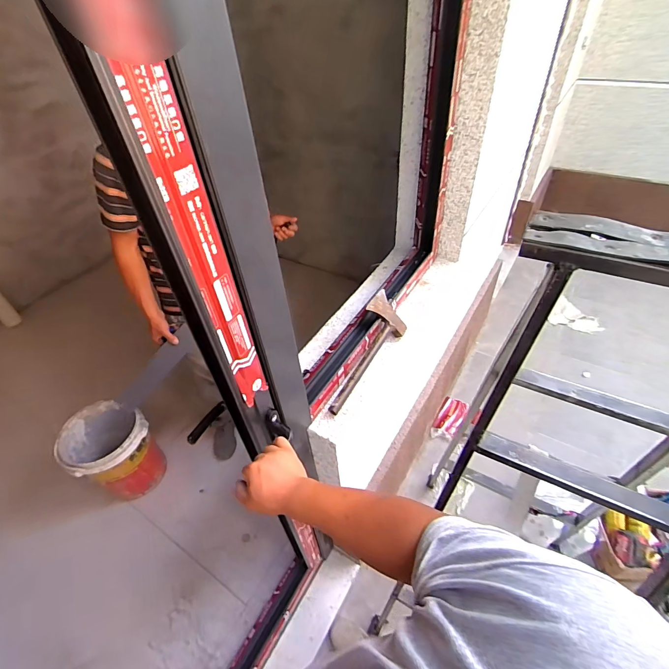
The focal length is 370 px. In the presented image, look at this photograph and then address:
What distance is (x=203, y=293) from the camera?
1.591 ft

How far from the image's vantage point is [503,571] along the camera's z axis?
0.290 m

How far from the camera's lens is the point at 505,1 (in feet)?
2.713

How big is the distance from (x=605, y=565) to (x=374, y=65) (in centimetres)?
238.2

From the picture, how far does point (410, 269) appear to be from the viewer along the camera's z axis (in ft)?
3.992

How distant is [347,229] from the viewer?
236.4cm

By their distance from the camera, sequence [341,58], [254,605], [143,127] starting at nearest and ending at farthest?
[143,127] < [254,605] < [341,58]

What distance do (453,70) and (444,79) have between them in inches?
1.04

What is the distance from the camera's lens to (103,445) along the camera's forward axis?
5.484 ft

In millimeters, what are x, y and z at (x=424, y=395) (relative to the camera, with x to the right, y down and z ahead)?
(375, 256, 1563)

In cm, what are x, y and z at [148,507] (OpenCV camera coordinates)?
(-80.6, 75.2, 162.6)

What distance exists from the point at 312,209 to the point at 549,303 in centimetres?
219.3

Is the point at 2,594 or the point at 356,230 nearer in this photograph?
the point at 2,594

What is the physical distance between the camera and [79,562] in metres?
1.639

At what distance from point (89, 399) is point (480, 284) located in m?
2.319

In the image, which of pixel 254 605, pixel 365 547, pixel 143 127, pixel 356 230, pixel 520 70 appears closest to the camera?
pixel 143 127

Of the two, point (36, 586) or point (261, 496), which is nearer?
point (261, 496)

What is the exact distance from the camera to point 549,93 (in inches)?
78.67

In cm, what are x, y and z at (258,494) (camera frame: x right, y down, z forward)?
(-12.7, 26.7, 62.4)

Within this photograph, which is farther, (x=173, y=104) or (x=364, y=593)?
(x=364, y=593)

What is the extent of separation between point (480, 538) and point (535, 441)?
2086mm

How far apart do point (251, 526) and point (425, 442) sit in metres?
0.909

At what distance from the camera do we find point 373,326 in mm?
1057
